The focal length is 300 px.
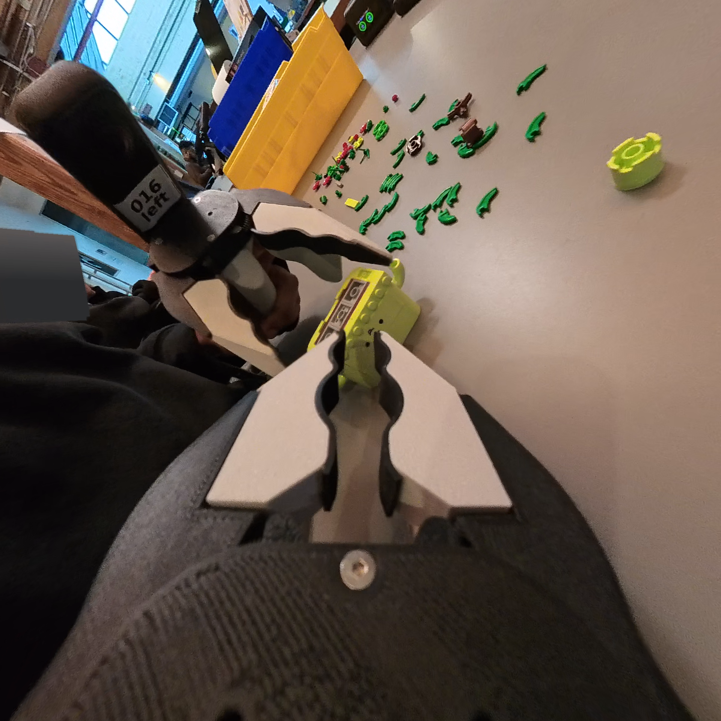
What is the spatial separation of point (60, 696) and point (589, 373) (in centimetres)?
15.3

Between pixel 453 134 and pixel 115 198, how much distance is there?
0.25 meters

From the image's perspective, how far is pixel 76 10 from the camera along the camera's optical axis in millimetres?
4202

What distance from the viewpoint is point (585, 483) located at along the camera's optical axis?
103mm

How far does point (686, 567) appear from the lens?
0.267 ft

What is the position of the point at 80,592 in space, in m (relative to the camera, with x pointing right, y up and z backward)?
(-0.138, -0.114, -0.149)

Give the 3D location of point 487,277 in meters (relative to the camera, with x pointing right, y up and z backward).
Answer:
(0.070, 0.046, -0.167)

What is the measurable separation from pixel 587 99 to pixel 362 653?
0.830 ft

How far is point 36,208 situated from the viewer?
439.9 centimetres

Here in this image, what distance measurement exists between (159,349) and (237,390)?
0.11 m

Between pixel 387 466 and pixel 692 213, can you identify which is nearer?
pixel 387 466

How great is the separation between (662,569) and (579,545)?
56 millimetres

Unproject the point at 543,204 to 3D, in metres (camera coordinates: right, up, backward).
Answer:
(0.096, 0.082, -0.160)

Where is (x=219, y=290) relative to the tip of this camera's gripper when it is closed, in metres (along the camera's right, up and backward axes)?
(-0.088, 0.029, -0.036)

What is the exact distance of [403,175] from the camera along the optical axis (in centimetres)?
28.2

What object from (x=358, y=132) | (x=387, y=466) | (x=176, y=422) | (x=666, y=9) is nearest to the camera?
(x=387, y=466)

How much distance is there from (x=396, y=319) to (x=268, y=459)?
0.425 ft

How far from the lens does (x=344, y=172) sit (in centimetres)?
40.0

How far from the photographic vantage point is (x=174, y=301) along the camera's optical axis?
19.4 cm

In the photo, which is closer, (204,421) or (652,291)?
(652,291)

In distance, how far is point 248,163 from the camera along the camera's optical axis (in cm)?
50.3

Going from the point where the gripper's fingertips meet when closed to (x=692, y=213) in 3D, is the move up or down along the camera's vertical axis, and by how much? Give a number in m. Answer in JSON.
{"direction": "up", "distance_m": 0.040}

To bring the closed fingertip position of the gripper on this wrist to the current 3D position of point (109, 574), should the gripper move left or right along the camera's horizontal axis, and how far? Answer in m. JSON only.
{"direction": "left", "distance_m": 0.044}

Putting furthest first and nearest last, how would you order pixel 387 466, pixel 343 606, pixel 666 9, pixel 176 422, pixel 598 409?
pixel 176 422 > pixel 666 9 > pixel 598 409 > pixel 387 466 > pixel 343 606

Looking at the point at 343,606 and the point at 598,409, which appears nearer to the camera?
the point at 343,606

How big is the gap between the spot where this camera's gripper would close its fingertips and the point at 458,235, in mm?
102

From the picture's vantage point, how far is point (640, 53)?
0.15 meters
